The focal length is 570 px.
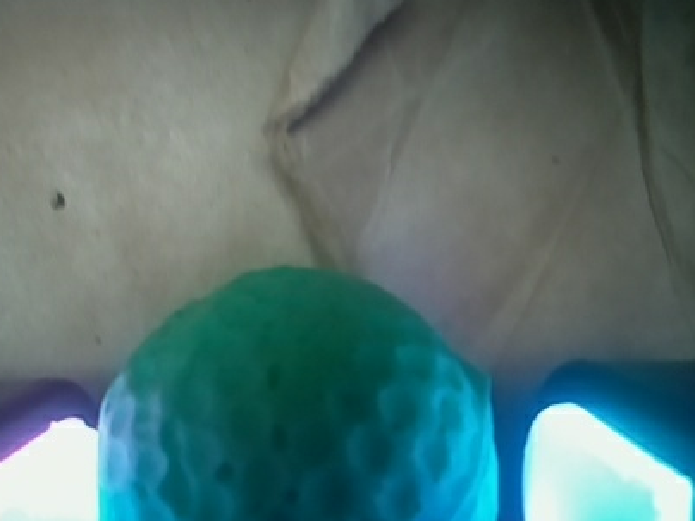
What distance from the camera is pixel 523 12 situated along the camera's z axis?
0.088 metres

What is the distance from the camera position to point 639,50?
89 mm

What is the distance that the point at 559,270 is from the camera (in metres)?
0.090

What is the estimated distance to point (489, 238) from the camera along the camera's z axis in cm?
8.9

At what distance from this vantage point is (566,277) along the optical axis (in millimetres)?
90

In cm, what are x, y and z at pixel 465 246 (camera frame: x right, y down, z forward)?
(1.8, -0.2, 8.8)

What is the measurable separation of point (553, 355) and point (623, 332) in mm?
12

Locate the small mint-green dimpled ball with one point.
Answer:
(300, 456)

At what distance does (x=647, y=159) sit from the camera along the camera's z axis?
0.298ft

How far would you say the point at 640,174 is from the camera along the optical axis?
0.091 meters

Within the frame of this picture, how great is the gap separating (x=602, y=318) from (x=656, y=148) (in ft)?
0.093

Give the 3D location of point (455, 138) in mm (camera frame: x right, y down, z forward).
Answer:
(17, -19, 87)

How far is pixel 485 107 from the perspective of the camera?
8.8 cm

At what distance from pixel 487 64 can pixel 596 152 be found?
2.2 centimetres
